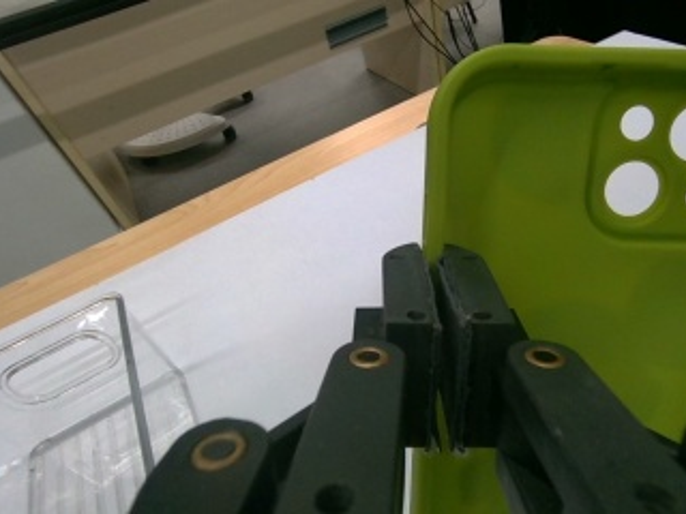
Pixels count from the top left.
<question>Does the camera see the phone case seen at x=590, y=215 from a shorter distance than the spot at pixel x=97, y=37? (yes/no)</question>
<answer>yes</answer>
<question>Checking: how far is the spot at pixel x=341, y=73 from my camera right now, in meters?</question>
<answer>2.11</answer>
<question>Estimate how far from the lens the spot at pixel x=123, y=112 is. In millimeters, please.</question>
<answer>1321</answer>
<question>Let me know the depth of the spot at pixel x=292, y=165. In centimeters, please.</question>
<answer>50</answer>
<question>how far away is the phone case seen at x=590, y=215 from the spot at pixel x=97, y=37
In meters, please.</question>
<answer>1.39</answer>
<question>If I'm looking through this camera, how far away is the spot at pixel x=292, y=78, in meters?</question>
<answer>2.20</answer>
